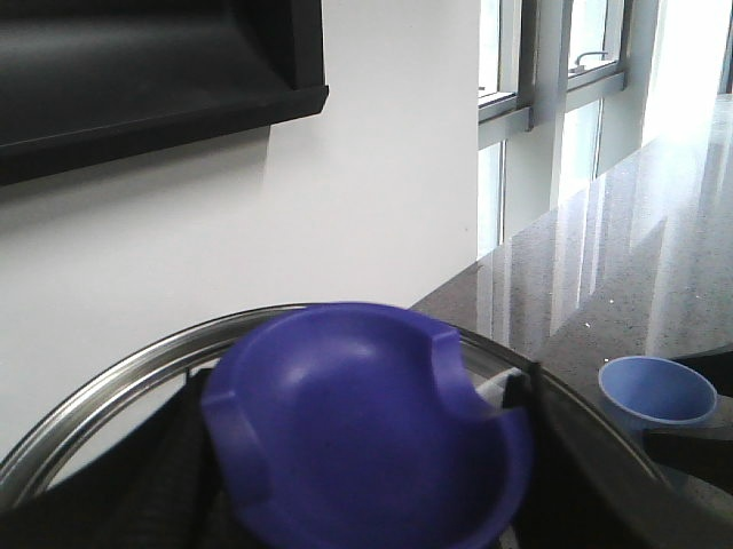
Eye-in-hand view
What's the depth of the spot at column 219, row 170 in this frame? 0.492 meters
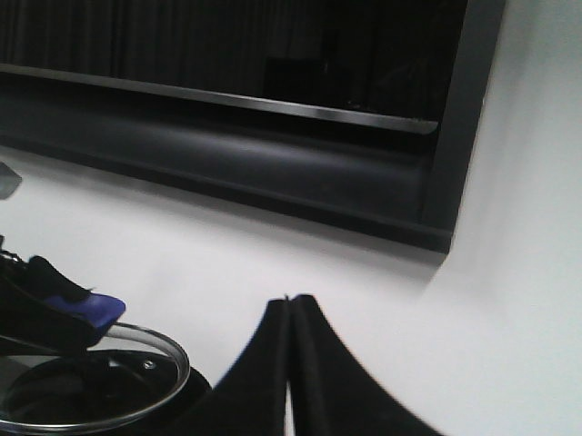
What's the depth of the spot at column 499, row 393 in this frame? 0.505 meters
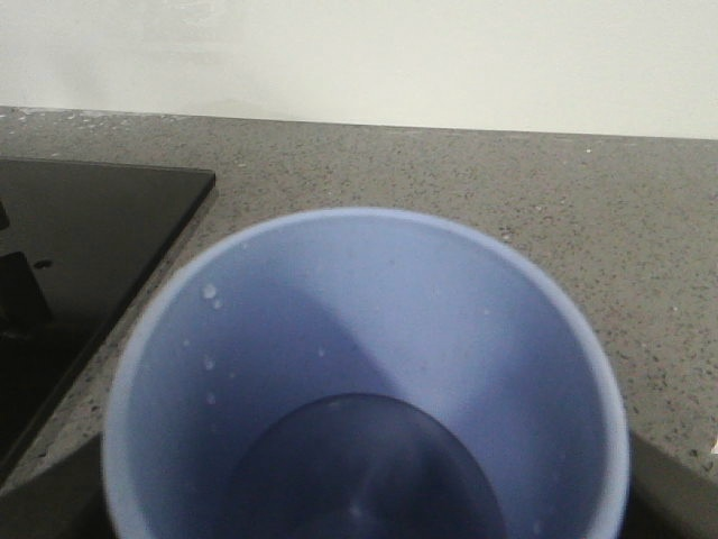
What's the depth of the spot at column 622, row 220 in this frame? 0.325 meters
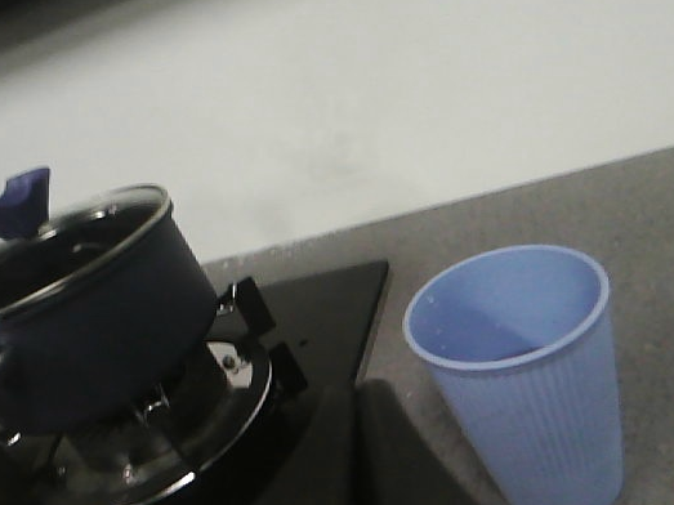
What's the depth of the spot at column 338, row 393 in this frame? 0.101 meters
